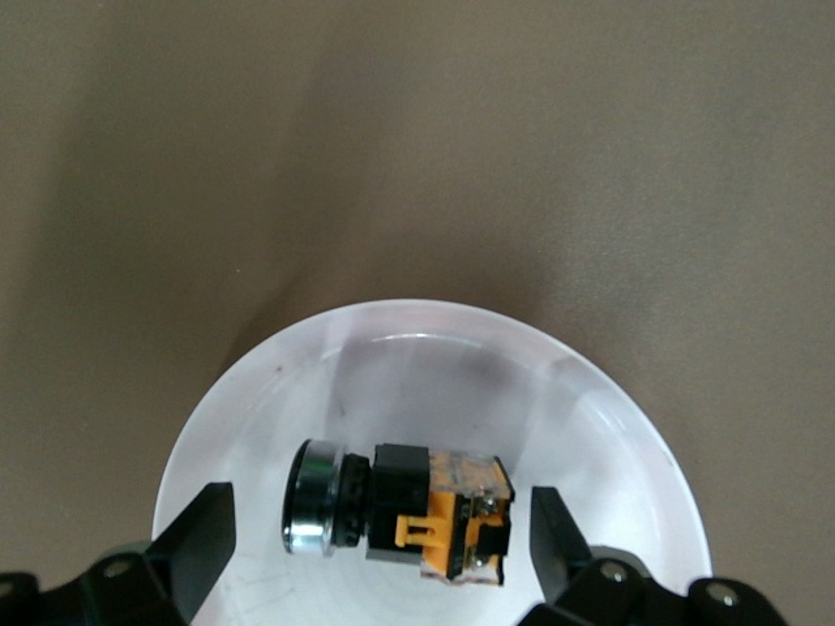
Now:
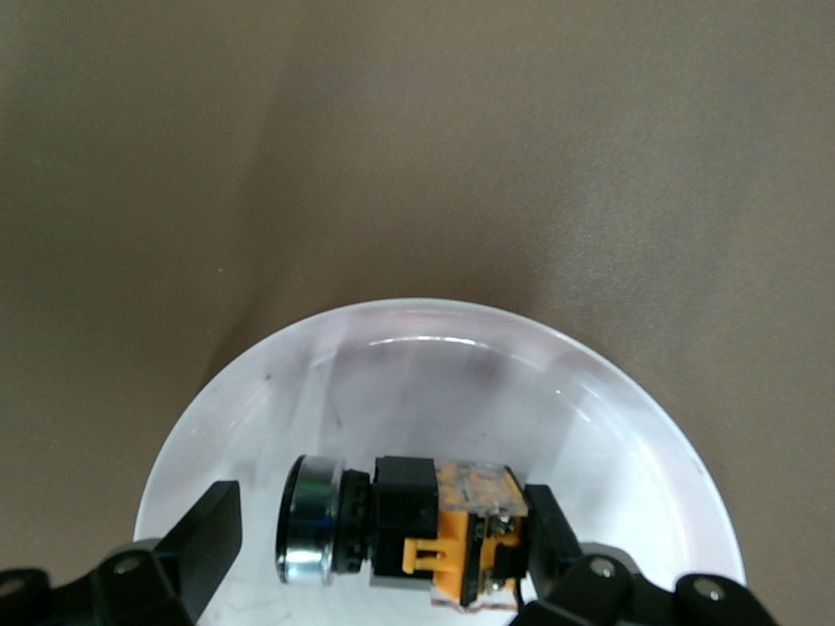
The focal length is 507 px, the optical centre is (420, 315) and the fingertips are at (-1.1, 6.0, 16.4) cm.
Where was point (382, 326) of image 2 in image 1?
[384, 324]
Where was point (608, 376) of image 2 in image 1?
[590, 376]
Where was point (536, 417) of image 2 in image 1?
[525, 413]
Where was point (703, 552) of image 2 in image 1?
[675, 540]
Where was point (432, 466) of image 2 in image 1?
[427, 453]
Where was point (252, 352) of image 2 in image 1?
[264, 346]
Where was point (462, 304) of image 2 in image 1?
[458, 306]
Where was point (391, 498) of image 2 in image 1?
[386, 479]
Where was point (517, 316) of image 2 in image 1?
[508, 318]
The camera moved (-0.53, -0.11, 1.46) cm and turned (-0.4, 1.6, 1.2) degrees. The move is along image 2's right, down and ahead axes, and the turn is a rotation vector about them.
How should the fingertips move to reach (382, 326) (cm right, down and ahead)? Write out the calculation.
In image 1: (384, 324)
Lens distortion: small
With the camera's turn undone = (384, 324) rotated by (0.4, -1.6, -1.2) degrees = (370, 321)
Shift in x = 370 - 382 = -12 px
Pixels from centre = 370 - 420 = -50 px
Depth = (focal length * move right - pixels from centre * move ahead) / shift = (507 * (-0.53) - (-50) * 1.46) / (-12) = (-268.71 - (-73)) / (-12) = -195.71 / (-12) = 16.3 cm
Right of the camera = (x - centre x) * depth / focal length = (382 - 420) * 16.3 / 507 = -1.2 cm
Down from the camera = (y - centre y) * depth / focal length = (326 - 315) * 16.3 / 507 = 0.4 cm
Offset = (right, down, depth) - fingertips = (-1.2, 0.4, 16.3) - (-1.1, 6.0, 16.4) = (-0.1, -5.6, -0.1) cm
Between the fingers? no
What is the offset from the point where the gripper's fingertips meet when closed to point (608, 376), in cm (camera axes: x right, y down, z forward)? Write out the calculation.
In image 1: (590, 376)
Lens distortion: small
With the camera's turn undone = (590, 376) rotated by (0.4, -1.6, -1.2) degrees = (575, 368)
Shift in x = 575 - 608 = -33 px
Pixels from centre = 575 - 420 = 155 px
Depth = (focal length * move right - pixels from centre * move ahead) / shift = (507 * (-0.53) - 155 * 1.46) / (-33) = (-268.71 - 226.3) / (-33) = -495.01 / (-33) = 15.0 cm
Right of the camera = (x - centre x) * depth / focal length = (608 - 420) * 15.0 / 507 = 5.6 cm
Down from the camera = (y - centre y) * depth / focal length = (376 - 315) * 15.0 / 507 = 1.8 cm
Offset = (right, down, depth) - fingertips = (5.6, 1.8, 15.0) - (-1.1, 6.0, 16.4) = (6.7, -4.2, -1.4) cm
Between the fingers? no
